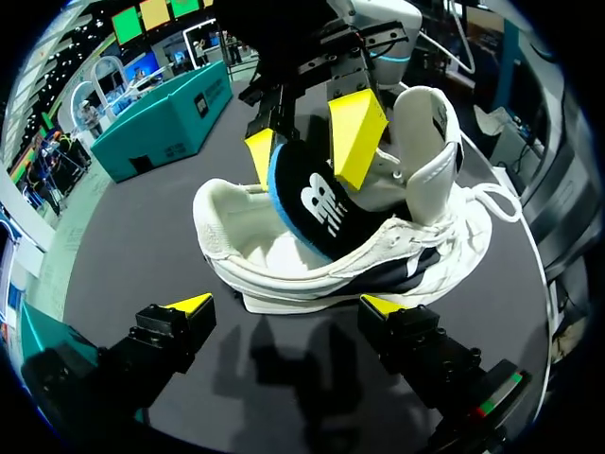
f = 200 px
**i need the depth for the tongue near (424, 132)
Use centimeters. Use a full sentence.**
The tongue near (424, 132) is at a depth of 8.3 cm.

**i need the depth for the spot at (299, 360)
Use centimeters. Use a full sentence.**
The spot at (299, 360) is at a depth of 15.2 cm.

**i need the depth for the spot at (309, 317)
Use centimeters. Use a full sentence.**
The spot at (309, 317) is at a depth of 17.5 cm.

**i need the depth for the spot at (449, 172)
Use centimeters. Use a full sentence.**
The spot at (449, 172) is at a depth of 6.1 cm.

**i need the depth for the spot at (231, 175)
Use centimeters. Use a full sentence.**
The spot at (231, 175) is at a depth of 29.9 cm.

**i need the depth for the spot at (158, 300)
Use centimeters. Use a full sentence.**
The spot at (158, 300) is at a depth of 19.6 cm.

